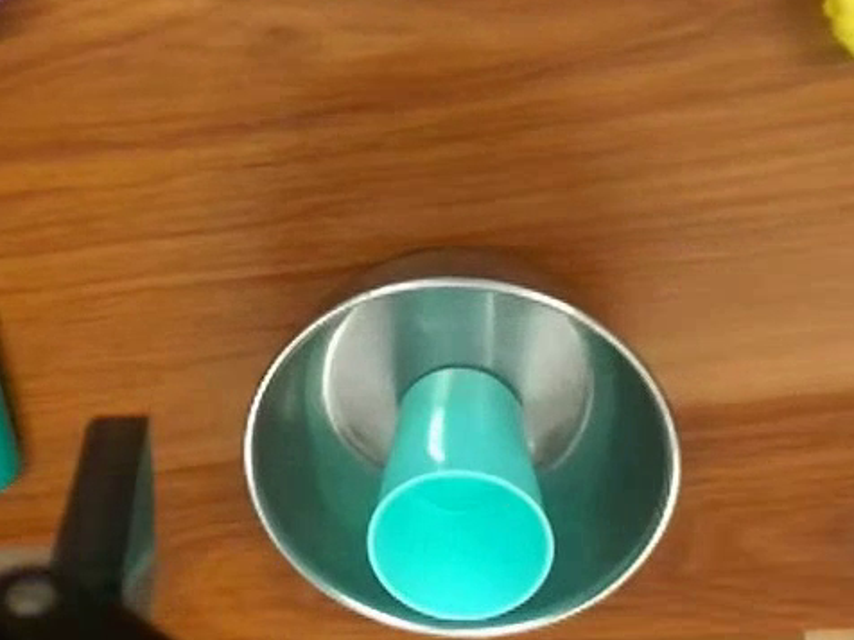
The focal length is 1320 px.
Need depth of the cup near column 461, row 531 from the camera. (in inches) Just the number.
14
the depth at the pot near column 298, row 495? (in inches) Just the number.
16
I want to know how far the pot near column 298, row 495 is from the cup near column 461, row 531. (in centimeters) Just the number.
6
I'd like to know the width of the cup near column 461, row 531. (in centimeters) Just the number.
5
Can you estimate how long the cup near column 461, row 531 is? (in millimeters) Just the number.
76
